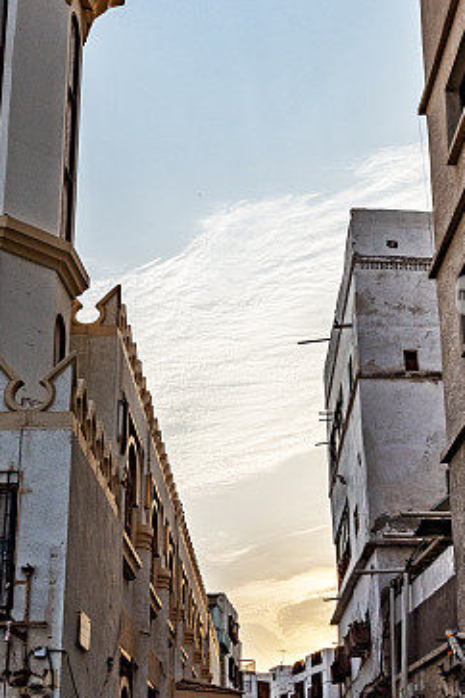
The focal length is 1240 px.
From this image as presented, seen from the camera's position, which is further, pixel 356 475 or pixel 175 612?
pixel 356 475

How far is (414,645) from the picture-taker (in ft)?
97.1

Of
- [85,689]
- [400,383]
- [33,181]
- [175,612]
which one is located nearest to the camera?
[85,689]

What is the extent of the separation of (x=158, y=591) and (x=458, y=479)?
8.49 meters

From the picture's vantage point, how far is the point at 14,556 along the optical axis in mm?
12935

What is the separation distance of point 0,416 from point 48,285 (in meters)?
4.95

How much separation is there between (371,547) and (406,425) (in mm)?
3945

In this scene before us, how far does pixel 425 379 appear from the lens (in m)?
38.1

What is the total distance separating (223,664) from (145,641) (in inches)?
1750

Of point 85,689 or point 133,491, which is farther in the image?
point 133,491

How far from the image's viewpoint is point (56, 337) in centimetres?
1835

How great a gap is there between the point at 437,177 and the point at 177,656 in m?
14.7

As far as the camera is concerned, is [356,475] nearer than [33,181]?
No

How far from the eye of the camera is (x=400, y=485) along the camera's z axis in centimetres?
3638

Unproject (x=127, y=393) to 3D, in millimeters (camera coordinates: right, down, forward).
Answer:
(-1786, 747, 21261)

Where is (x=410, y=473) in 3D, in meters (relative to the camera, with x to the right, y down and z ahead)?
(5.21, 3.65, 36.55)

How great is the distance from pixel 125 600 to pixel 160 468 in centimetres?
778

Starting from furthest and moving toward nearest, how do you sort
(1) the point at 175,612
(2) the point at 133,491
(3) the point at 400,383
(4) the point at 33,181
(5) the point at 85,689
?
(3) the point at 400,383 > (1) the point at 175,612 > (2) the point at 133,491 > (4) the point at 33,181 > (5) the point at 85,689

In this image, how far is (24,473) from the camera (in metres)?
13.3

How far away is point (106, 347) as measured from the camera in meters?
19.9

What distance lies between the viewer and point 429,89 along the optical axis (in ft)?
77.2

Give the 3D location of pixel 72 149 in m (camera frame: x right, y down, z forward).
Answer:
(-2.62, -3.27, 20.21)

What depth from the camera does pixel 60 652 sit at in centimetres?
1267
